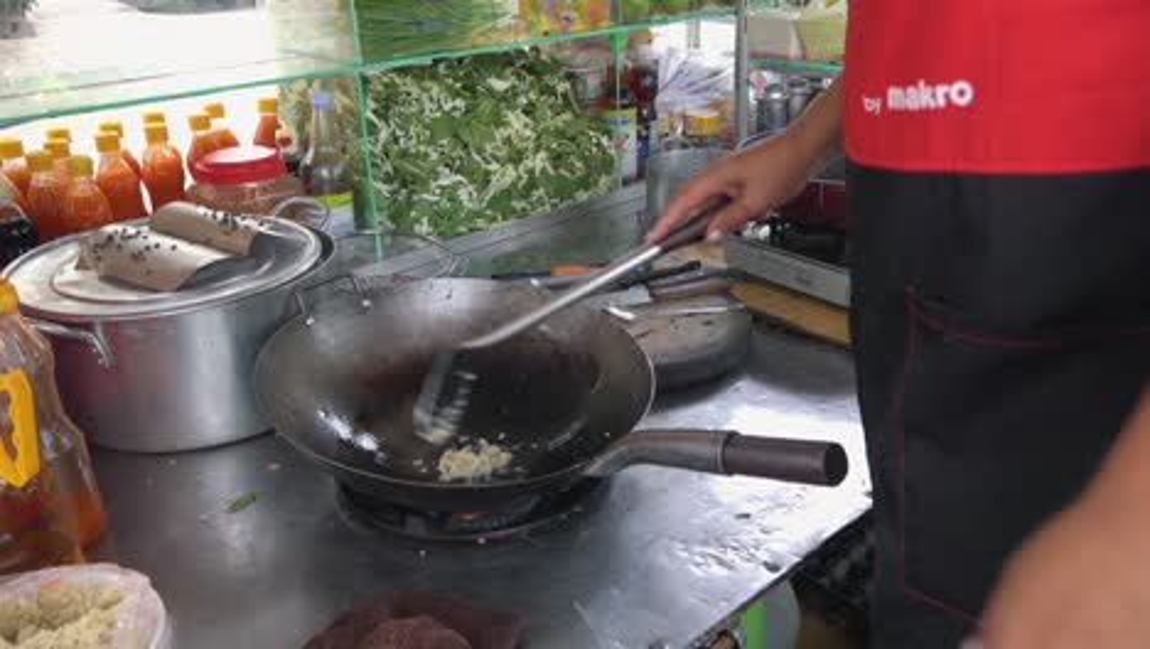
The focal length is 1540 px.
### The length of the wok at [512, 401] is what, in m? A rough figure will do.
0.6

### distance camera the wok at [512, 401]
I need it in m. A rough figure will do.
1.5

### Say the depth of the metal spatula. I need it in m. A rough figure will do.
1.5

